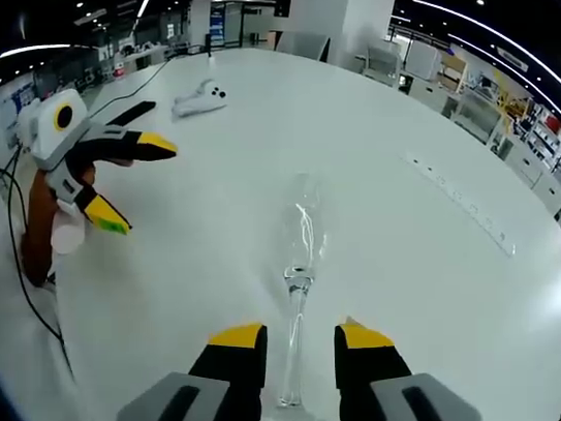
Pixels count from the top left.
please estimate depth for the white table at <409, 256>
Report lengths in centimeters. 22.8 cm.
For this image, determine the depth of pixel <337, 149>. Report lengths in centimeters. 37.2 cm.
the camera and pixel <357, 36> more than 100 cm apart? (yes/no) Yes.
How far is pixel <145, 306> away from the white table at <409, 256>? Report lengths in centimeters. 29.9 cm.
